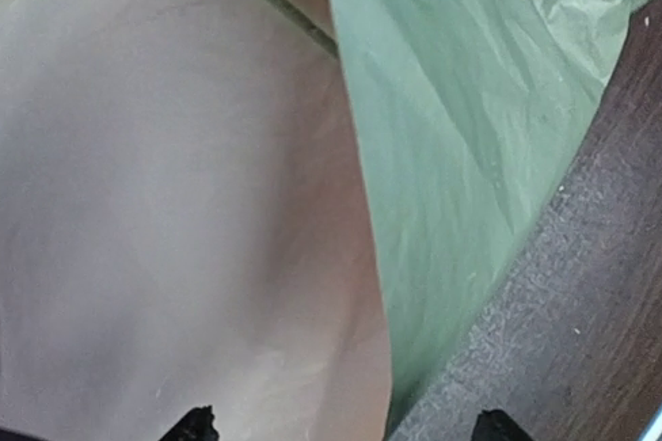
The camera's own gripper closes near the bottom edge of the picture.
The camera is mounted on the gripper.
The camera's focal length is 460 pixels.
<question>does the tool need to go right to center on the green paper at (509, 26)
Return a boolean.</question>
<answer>true</answer>
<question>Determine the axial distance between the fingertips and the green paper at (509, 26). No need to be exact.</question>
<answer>approximately 8cm</answer>
